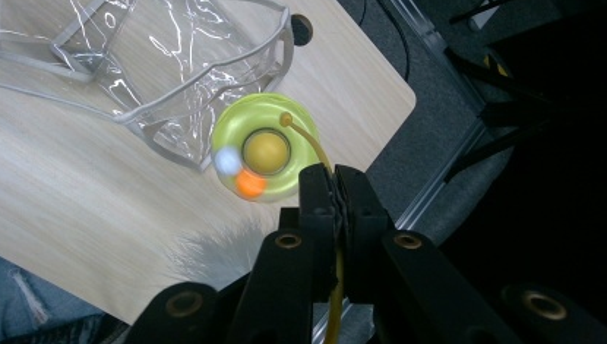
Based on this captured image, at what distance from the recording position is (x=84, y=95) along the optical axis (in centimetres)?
42.0

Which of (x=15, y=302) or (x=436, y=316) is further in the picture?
(x=15, y=302)

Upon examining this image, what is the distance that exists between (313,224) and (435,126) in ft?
4.79

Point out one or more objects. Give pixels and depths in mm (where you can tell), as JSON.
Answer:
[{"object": "whitish tuft", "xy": [212, 252], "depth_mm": 503}, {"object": "clear plastic pouch", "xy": [176, 68]}, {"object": "yellow-green ring toy", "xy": [262, 154]}, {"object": "thin yellow cord", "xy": [315, 142]}]

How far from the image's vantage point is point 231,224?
508 millimetres

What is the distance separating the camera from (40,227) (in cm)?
42.2

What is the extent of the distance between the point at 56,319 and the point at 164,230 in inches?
7.81

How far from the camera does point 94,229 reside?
443 mm

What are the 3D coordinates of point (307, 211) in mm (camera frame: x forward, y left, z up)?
(82, -1, -10)

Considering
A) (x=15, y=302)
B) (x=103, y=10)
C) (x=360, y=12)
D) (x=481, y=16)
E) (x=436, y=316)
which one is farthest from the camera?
(x=481, y=16)

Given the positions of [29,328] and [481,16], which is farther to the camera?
[481,16]

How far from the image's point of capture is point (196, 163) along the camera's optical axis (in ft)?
1.55

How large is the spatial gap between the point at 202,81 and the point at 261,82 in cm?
8.8

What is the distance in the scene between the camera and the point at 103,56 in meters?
0.42

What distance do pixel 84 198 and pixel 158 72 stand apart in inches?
7.98

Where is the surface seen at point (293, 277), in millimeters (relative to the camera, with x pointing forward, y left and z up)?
(60, 2, -20)

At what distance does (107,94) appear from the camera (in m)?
0.43

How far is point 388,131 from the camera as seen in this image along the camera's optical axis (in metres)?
0.59
